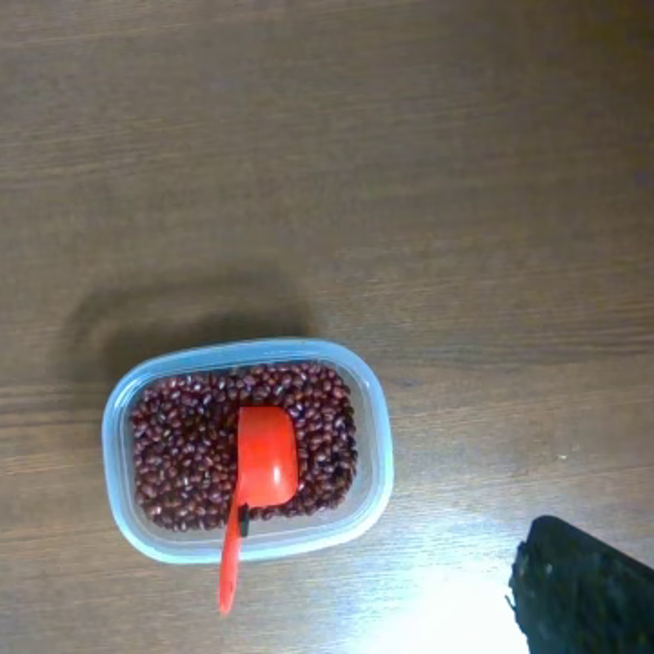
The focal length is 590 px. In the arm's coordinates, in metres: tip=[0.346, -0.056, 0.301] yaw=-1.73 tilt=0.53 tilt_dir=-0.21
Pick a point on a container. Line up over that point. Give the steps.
Container: at (282, 536)
Going straight down, the gripper lands at: (232, 428)
Offset right in the image ~ 0.029 m
Offset up in the image ~ -0.059 m
Image right, in the arm's axes = (cos(yaw), sin(yaw)) = (cos(-1.73), sin(-1.73)) = (-0.159, -0.987)
Image up, in the arm's axes = (-sin(yaw), cos(yaw)) = (0.987, -0.159)
Move = offset right * image right + offset up * image up = 0.029 * (-0.159, -0.987) + (-0.059) * (0.987, -0.159) = (-0.063, -0.019) m
New position = tip + move = (0.346, -0.056) + (-0.063, -0.019) = (0.283, -0.075) m
Distance to move = sqrt((-0.063)**2 + (-0.019)**2) = 0.066 m
Lined up to begin with (within 0.02 m)? 0.066 >= 0.02, so no
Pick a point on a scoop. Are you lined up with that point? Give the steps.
Scoop: at (267, 442)
Going straight down, the gripper lands at: (232, 428)
Offset right in the image ~ 0.019 m
Offset up in the image ~ -0.006 m
Image right, in the arm's axes = (cos(yaw), sin(yaw)) = (cos(-1.73), sin(-1.73)) = (-0.159, -0.987)
Image up, in the arm's axes = (-sin(yaw), cos(yaw)) = (0.987, -0.159)
Move = offset right * image right + offset up * image up = 0.019 * (-0.159, -0.987) + (-0.006) * (0.987, -0.159) = (-0.009, -0.018) m
New position = tip + move = (0.346, -0.056) + (-0.009, -0.018) = (0.337, -0.074) m
Distance to move = sqrt((-0.009)**2 + (-0.018)**2) = 0.02012 m
Lined up (within 0.02 m)? 0.02012 >= 0.02, so no
